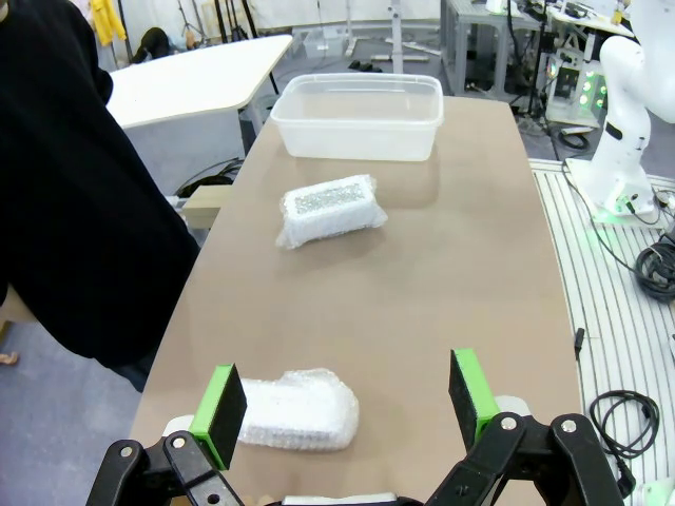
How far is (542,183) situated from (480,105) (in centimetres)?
24.9

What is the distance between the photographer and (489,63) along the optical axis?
92.84 inches

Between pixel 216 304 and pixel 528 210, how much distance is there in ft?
1.81

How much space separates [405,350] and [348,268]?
0.16 meters

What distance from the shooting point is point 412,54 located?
320.1cm

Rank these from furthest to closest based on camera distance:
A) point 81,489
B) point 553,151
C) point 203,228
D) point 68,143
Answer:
1. point 553,151
2. point 203,228
3. point 81,489
4. point 68,143

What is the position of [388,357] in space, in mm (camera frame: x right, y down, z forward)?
(62, 128, 486)

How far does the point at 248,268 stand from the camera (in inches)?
23.63

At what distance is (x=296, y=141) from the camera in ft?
2.39

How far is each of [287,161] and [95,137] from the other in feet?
1.27

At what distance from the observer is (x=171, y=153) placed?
2.48m

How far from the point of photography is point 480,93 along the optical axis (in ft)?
7.65

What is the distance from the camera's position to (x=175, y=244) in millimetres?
720

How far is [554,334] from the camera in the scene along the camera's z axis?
1.568ft

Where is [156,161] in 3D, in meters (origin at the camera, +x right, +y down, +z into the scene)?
(-1.304, -0.690, 2.443)

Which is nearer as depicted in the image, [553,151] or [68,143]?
[68,143]

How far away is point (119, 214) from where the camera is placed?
56.1cm

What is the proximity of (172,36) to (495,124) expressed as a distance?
4.52 metres

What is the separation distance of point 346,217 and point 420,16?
421.5 cm

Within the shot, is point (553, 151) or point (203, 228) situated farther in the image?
point (553, 151)

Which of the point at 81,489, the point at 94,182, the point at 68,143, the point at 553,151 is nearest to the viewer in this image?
the point at 68,143

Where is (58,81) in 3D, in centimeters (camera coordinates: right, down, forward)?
(-39.9, -25.1, 39.3)
